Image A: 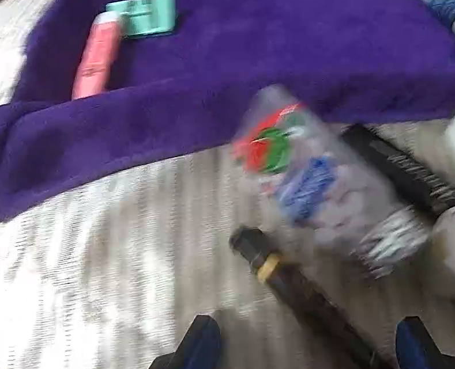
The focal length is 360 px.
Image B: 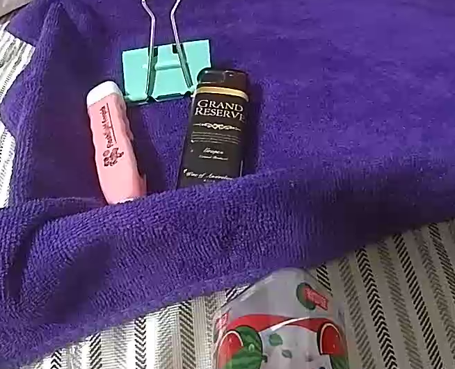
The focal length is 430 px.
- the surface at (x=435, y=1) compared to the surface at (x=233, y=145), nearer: The surface at (x=233, y=145).
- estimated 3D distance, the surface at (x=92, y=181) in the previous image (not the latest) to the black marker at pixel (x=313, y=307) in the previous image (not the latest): 113 millimetres.
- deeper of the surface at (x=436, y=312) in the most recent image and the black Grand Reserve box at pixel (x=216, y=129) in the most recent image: The black Grand Reserve box at pixel (x=216, y=129) in the most recent image.
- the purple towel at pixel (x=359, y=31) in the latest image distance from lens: 238 millimetres.
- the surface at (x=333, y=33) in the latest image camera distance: 237 millimetres.
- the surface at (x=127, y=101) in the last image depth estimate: 196 millimetres.
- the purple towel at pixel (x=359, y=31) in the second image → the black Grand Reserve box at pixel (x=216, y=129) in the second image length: 131 millimetres.
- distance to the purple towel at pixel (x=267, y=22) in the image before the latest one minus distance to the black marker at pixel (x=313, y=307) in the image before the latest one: 100 millimetres.
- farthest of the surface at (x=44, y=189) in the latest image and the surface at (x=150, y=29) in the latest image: The surface at (x=150, y=29) in the latest image.
